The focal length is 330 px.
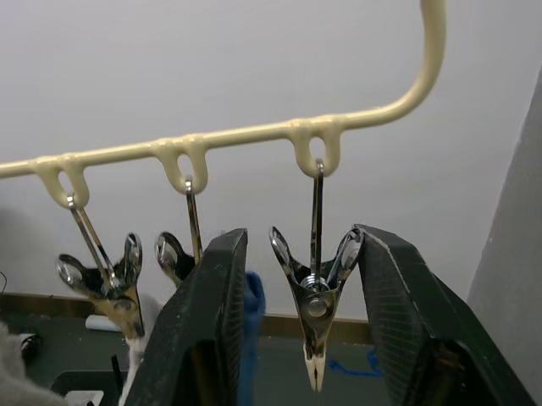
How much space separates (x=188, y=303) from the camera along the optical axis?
0.215 feet

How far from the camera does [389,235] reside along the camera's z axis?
0.090 m

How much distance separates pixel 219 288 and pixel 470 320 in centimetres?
5.0

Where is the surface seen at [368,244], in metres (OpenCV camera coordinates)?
(0.027, 0.012, 0.090)

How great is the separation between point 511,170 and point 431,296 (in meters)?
0.833

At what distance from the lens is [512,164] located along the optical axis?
72.0 cm

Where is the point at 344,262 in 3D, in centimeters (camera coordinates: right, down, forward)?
(2.3, 2.0, 10.5)

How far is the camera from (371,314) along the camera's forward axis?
0.284ft

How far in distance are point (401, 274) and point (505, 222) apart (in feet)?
2.791

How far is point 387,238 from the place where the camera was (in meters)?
0.086

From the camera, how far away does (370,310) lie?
0.288ft

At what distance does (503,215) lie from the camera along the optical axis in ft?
2.477

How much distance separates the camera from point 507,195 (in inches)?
29.04
